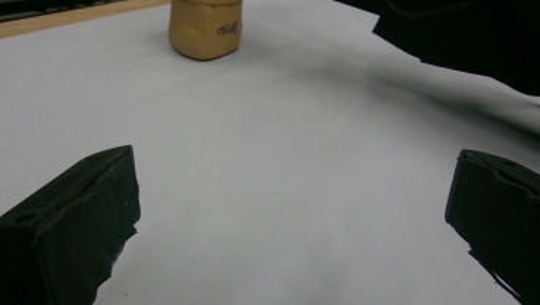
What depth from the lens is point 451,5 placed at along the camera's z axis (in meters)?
0.280

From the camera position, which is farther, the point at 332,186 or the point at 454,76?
the point at 454,76

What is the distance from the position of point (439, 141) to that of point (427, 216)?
4.01 inches

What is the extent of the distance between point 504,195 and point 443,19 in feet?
0.918

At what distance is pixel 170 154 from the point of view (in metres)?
0.231

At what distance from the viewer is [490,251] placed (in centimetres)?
7.7

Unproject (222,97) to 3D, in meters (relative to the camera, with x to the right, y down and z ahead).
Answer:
(-0.045, -0.052, 0.299)

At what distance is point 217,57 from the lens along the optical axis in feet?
1.167

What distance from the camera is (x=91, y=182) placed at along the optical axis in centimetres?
7.0

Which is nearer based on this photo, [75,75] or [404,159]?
[404,159]

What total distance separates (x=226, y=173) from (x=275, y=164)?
1.48 inches

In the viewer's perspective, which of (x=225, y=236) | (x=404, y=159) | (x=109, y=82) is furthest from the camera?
(x=109, y=82)

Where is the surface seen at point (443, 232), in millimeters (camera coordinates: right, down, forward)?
(115, 53, 214)

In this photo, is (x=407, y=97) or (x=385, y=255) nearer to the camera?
(x=385, y=255)

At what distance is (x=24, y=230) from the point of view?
53 mm

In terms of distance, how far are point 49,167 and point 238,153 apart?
0.127 metres

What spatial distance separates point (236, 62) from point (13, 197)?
24.5 centimetres

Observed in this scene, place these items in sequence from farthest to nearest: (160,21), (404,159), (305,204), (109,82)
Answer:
(160,21) > (109,82) > (404,159) > (305,204)

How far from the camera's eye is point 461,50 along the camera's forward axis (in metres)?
0.304

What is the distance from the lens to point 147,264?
0.166 meters

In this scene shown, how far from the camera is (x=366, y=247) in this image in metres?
0.196

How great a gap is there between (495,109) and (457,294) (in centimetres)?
26.3

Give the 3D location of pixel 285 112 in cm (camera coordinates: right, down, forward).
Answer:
(1.4, -3.7, 29.5)
